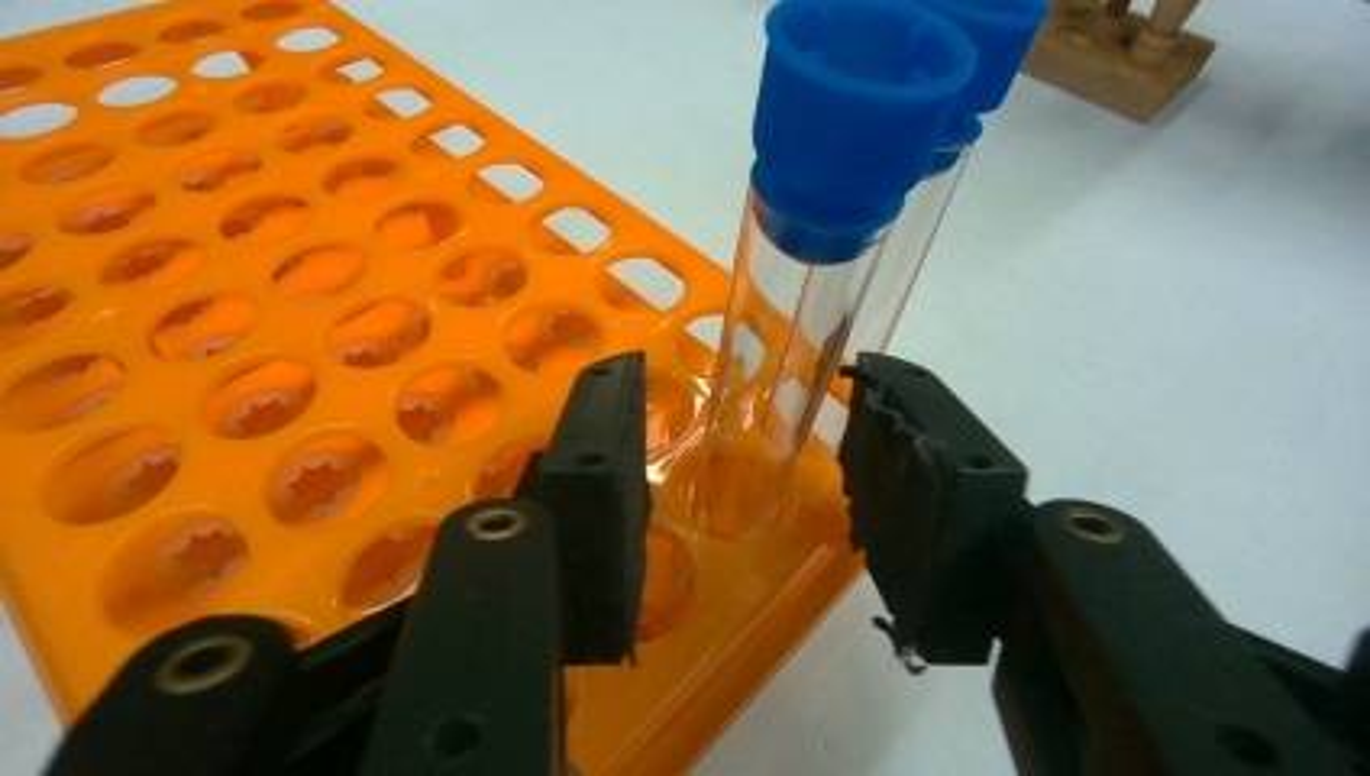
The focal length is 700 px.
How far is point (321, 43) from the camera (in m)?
0.207
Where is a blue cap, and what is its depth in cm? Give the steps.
Pixel: (867, 72)
Edges: (754, 130), (941, 130)
Size in the image = 941 - 754 = 187 px
Real size ≈ 1.4 cm
Depth = focal length · real size / size in the image = 700 · 1.4 / 187 = 5.2 cm
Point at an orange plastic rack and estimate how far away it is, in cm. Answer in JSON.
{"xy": [321, 279], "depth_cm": 13.9}
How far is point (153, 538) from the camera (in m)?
0.101
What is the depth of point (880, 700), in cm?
14.1
